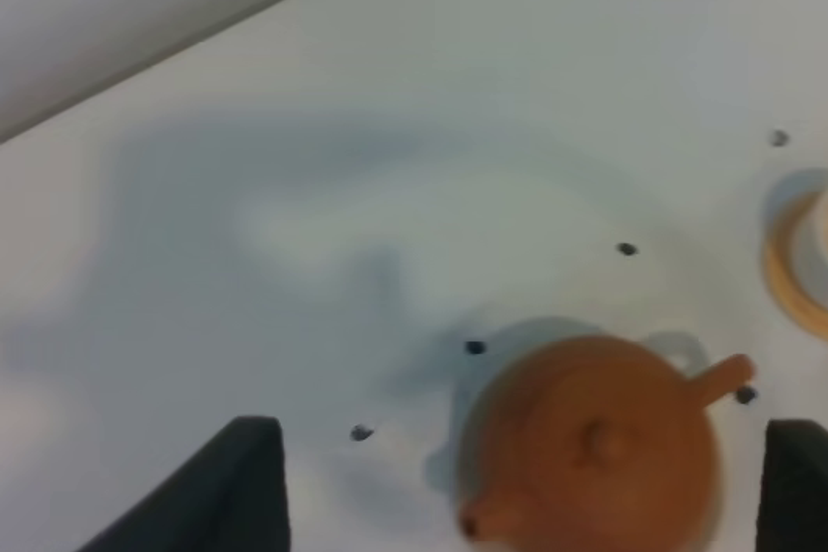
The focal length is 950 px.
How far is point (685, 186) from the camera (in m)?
0.429
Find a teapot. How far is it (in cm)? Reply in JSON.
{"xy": [593, 459], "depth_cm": 31.8}
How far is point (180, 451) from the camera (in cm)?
38.7
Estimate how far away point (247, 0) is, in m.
0.505
